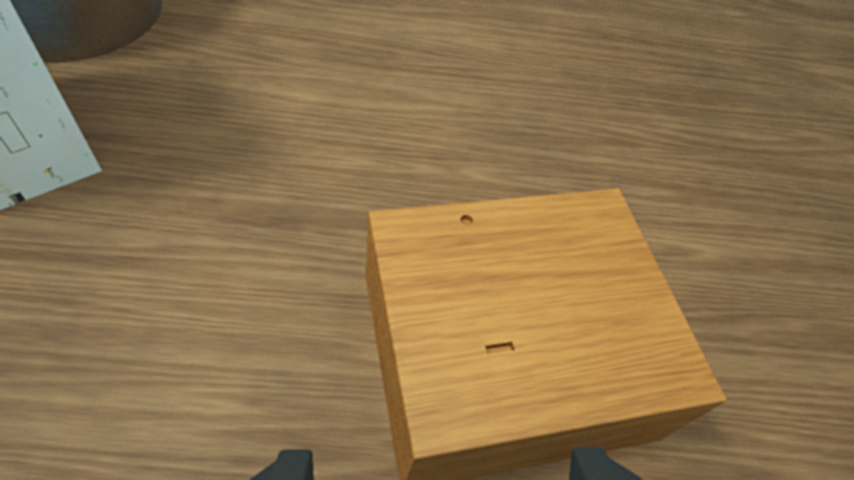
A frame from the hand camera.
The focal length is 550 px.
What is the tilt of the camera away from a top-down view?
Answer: 36°
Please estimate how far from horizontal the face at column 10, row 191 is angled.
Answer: 90°
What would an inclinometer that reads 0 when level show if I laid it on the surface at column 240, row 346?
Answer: 0°
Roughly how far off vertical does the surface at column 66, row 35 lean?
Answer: 2°
